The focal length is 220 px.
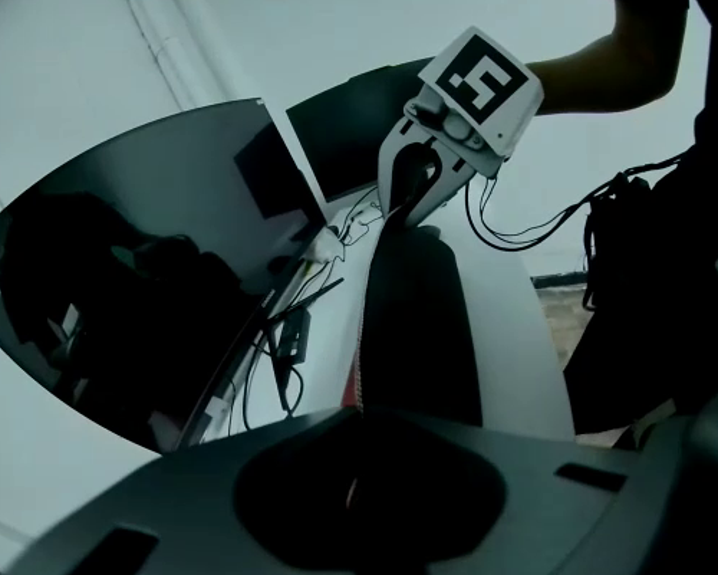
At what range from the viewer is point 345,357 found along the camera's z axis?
0.376 m

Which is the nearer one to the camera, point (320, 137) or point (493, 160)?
point (493, 160)

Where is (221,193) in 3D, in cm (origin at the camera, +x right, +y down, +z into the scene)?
(-23.9, -16.9, 33.0)

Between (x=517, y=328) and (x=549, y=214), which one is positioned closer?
(x=517, y=328)

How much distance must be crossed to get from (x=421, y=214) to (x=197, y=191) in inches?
13.42

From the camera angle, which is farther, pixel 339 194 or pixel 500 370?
pixel 339 194

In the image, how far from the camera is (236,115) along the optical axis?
1.147 ft

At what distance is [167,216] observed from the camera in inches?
9.64

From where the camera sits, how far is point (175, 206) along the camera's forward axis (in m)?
0.257

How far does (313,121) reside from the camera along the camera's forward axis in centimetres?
57.3

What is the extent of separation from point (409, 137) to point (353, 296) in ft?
1.167

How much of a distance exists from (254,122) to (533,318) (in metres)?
0.665

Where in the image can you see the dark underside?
(422, 325)

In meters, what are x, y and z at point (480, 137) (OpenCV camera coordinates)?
(0.099, -0.125, 0.146)

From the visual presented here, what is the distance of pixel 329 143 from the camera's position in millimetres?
608

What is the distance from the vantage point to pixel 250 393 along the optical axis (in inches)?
15.00

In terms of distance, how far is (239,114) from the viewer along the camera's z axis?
1.165 ft

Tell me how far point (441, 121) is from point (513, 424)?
0.334m
